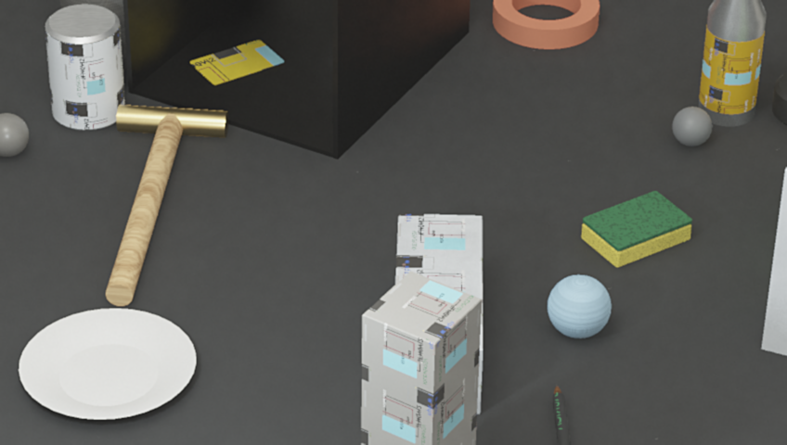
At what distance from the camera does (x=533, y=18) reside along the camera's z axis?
2.57 metres

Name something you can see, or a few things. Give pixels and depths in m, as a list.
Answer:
- sponge [636, 228]: 2.207 m

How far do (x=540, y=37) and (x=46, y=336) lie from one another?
70.4cm

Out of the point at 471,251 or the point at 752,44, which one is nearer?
the point at 471,251

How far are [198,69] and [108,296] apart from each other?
15.94 inches

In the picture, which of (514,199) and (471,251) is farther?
(514,199)

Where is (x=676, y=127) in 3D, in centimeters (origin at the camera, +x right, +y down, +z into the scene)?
(28.4, -9.6, 235.2)

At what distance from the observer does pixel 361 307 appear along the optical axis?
2143mm

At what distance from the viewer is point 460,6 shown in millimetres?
2505

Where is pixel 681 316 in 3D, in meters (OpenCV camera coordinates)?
(0.263, 0.086, 2.138)

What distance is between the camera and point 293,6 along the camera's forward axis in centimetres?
257.5

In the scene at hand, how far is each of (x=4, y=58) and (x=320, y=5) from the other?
1.154ft

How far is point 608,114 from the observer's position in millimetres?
2415

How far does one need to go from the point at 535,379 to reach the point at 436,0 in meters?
0.54

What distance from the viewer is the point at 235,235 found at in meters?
2.23

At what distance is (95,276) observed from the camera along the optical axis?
7.139 feet

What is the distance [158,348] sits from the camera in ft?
6.81

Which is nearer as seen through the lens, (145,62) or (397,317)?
(397,317)
